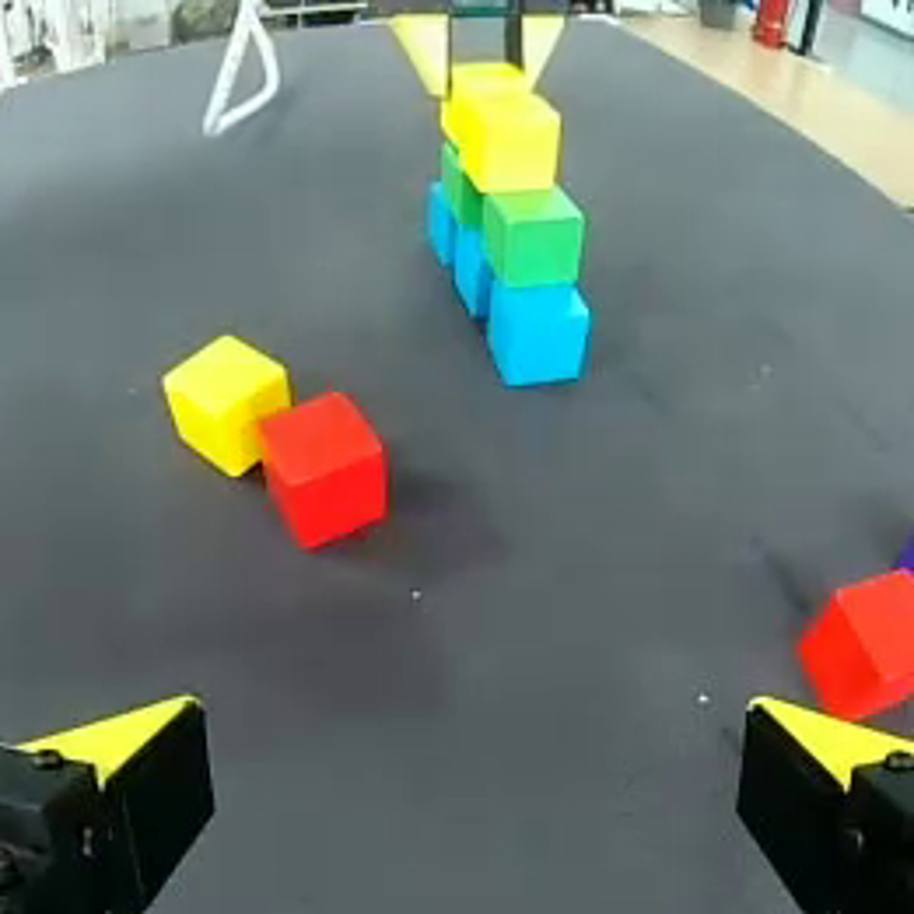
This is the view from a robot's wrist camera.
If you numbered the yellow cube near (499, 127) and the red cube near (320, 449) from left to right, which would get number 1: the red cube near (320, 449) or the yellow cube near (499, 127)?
The red cube.
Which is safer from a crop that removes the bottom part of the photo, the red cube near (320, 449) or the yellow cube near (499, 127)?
The yellow cube.
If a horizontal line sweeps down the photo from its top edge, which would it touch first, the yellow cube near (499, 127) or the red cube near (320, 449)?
The yellow cube.
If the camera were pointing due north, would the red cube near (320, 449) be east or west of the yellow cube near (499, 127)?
West.
